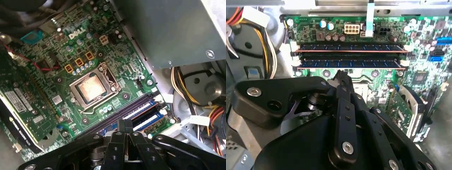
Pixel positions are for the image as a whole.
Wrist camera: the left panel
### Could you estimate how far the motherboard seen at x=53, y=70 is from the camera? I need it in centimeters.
Depth: 21.5 centimeters.

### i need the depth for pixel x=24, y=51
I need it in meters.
Depth: 0.213 meters.

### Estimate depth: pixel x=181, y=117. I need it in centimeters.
That's 23.3 centimeters.

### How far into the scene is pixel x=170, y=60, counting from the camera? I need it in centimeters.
The camera is 14.5 centimeters from pixel x=170, y=60.

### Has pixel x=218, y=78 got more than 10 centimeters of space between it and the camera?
yes

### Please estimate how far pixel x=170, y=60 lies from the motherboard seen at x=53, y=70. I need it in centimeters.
roughly 16.8 centimeters

